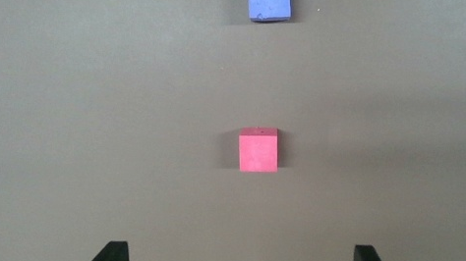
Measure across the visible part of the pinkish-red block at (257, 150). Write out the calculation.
Real size ≈ 5.9 cm
Edges: (239, 150), (276, 150)
Size in pixels = 276 - 239 = 37 px
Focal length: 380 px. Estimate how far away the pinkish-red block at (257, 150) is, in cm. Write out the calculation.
Distance from the camera = focal length · real size / size in pixels = 380 · 5.9 / 37 = 60.6 cm
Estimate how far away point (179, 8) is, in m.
0.620
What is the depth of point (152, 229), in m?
0.693
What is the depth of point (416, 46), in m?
0.625
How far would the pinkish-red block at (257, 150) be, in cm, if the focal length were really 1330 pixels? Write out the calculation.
Distance from the camera = focal length · real size / size in pixels = 1330 · 5.9 / 37 = 212.1 cm
